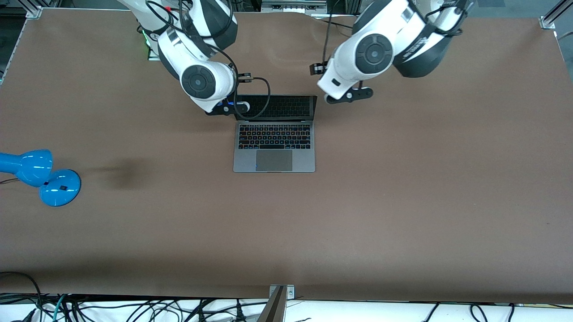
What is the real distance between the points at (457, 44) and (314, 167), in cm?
86.1
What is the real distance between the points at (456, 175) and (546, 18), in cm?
93.0
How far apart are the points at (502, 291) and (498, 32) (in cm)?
108.6
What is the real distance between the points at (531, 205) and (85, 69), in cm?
182.8
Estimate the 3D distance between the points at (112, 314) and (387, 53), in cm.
109.7
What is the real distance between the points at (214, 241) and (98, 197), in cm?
46.3
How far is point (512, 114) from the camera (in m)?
1.171
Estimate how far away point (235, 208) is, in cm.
104.8
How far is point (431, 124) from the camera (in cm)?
115.0
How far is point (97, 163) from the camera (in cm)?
110.5
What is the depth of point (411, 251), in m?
1.001
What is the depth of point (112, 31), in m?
1.298
